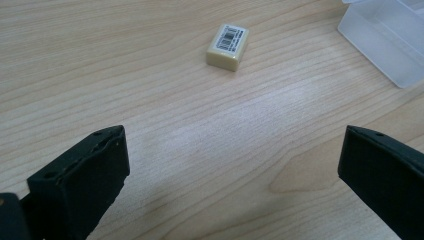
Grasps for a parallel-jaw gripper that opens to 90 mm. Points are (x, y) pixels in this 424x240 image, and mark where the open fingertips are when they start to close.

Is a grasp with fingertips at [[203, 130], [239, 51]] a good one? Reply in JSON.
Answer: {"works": false, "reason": "finger_hits_object"}

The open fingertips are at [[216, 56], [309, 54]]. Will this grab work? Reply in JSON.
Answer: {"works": false, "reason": "finger_hits_object"}

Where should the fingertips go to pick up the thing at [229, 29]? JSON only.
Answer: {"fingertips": [[199, 42], [257, 58]]}

